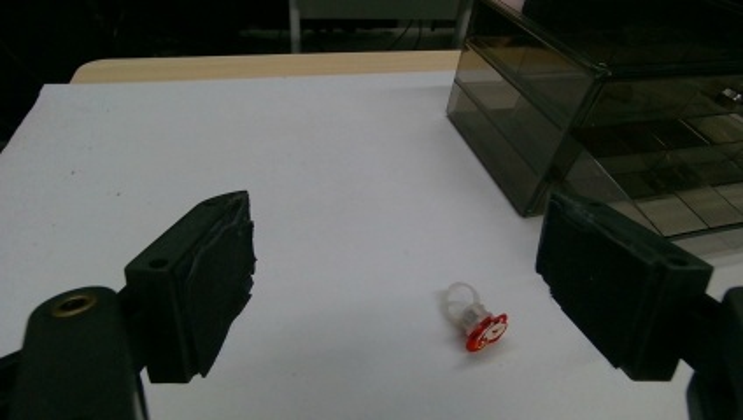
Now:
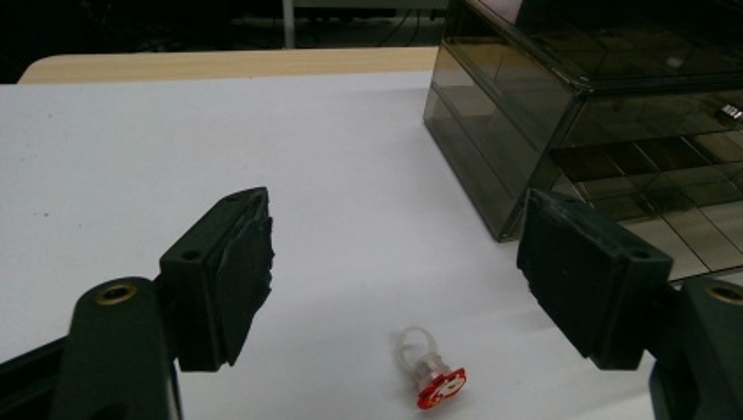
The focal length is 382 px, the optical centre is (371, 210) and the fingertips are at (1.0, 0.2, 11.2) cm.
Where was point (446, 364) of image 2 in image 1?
[489, 311]
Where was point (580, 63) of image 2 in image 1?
[595, 55]
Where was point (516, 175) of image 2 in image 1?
[540, 155]
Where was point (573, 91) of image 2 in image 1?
[594, 74]
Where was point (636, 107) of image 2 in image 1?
[648, 91]
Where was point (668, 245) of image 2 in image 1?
[682, 221]
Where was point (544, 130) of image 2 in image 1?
[566, 112]
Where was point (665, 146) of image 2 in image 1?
[671, 128]
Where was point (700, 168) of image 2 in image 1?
[702, 148]
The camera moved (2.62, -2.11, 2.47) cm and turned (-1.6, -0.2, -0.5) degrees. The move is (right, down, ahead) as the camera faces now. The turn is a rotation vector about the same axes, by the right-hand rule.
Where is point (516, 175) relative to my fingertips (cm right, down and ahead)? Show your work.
In image 1: (540, 155)
Lens distortion: small
With the camera's turn undone = (540, 155) rotated by (1.6, 0.2, 0.5) degrees = (543, 145)
Parallax in y = 145 - 175 = -30 px
Pixels from centre = 145 - 210 = -65 px
Depth = (focal length · move down - pixels from centre · move ahead) / parallax = (382 · (-2.11) - (-65) · 2.47) / (-30) = (-806.02 - (-160.55)) / (-30) = -645.47 / (-30) = 21.5 cm
Right of the camera = (x - centre x) · depth / focal length = (516 - 371) · 21.5 / 382 = 8.2 cm
Down from the camera = (y - centre y) · depth / focal length = (175 - 210) · 21.5 / 382 = -2.0 cm
From the fingertips = (right, down, depth) - fingertips = (8.2, -2.0, 21.5) - (1.0, 0.2, 11.2) = (7.2, -2.2, 10.3) cm
Between the fingers? no
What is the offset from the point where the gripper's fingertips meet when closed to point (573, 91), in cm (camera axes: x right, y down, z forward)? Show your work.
In image 1: (594, 74)
Lens distortion: small
With the camera's turn undone = (594, 74) rotated by (1.6, 0.2, 0.5) degrees = (599, 64)
Parallax in y = 64 - 91 = -27 px
Pixels from centre = 64 - 210 = -146 px
Depth = (focal length · move down - pixels from centre · move ahead) / parallax = (382 · (-2.11) - (-146) · 2.47) / (-27) = (-806.02 - (-360.62)) / (-27) = -445.4 / (-27) = 16.5 cm
Right of the camera = (x - centre x) · depth / focal length = (573 - 371) · 16.5 / 382 = 8.7 cm
Down from the camera = (y - centre y) · depth / focal length = (91 - 210) · 16.5 / 382 = -5.1 cm
From the fingertips = (right, down, depth) - fingertips = (8.7, -5.1, 16.5) - (1.0, 0.2, 11.2) = (7.7, -5.3, 5.3) cm
Between the fingers? no
